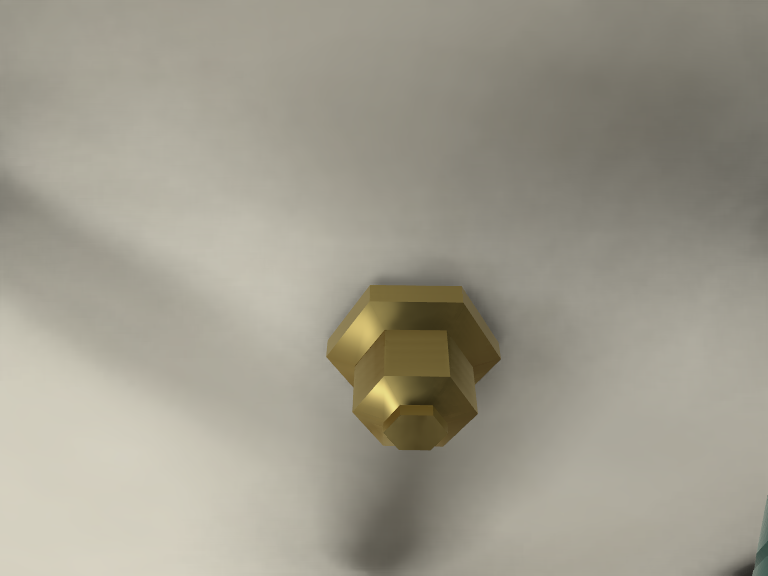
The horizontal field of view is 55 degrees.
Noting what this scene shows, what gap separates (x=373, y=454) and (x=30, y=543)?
0.090m

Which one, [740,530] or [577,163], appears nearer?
[577,163]

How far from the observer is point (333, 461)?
0.153 m

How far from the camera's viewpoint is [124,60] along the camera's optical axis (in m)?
0.096

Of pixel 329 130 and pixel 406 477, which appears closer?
pixel 329 130

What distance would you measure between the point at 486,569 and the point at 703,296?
3.74 inches

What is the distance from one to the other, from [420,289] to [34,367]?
0.073 meters

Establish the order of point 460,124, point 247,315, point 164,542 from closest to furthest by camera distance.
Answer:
1. point 460,124
2. point 247,315
3. point 164,542

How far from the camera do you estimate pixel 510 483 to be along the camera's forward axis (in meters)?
0.157

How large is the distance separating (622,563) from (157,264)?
0.133 metres

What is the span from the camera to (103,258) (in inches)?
4.63

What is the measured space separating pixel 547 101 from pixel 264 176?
0.135 feet

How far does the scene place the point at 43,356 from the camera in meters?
0.133

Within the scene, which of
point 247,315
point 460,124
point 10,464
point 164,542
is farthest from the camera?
point 164,542

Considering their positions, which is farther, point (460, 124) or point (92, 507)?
point (92, 507)

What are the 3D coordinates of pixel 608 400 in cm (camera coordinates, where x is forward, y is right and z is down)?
(13.9, 4.3, 2.1)

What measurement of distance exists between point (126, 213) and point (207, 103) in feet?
0.078

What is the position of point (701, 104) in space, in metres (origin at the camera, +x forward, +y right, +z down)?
(0.099, 0.043, -0.025)

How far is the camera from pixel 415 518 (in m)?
0.167

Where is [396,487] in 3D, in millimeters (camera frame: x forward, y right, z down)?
(159, 3, 43)

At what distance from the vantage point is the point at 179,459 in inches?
6.02

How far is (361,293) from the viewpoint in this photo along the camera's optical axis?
0.122 meters

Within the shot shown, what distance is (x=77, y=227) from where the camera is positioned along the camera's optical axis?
0.372ft
